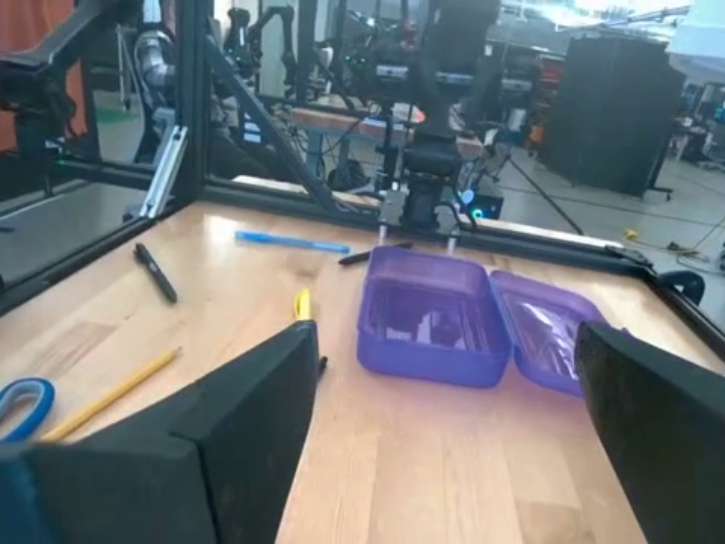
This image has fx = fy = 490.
- How far is the surface at (207, 280) away from the surface at (313, 463)? Answer in centimeters.
= 27.9
- What's the depth to the surface at (313, 463)? Answer in centimeters.
= 32.4
- Find how much deeper the surface at (296, 112) is than the surface at (207, 280) in this image. Answer in centimeters.
= 133.4
- What's the camera's distance to the surface at (367, 251)? Answer in centimeters.
= 66.5
- How far away does the surface at (385, 491) sit from the point where this was shot? Answer in centimeters.
= 31.0
- In three-dimensional space, how far apart are the surface at (233, 236) and the surface at (367, 251)? Answer in centimeters.
= 17.7
- So how far away from us is the surface at (233, 236) in this picture? Answer in centimeters.
= 66.4
